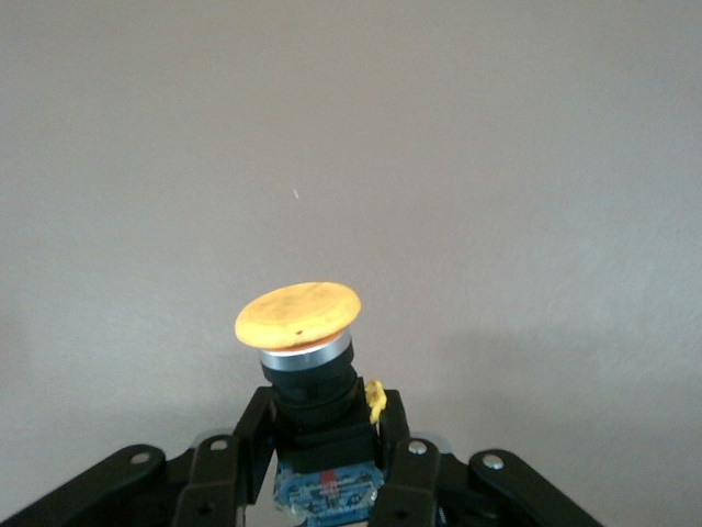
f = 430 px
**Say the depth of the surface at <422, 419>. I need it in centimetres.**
24.0 centimetres

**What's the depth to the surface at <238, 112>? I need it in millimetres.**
309 millimetres

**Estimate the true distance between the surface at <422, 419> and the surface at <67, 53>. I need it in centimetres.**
40.5 centimetres

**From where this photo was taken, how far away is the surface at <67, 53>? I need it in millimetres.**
356 millimetres

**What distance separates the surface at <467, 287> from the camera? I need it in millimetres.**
251 millimetres

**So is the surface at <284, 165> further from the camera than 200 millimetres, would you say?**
Yes

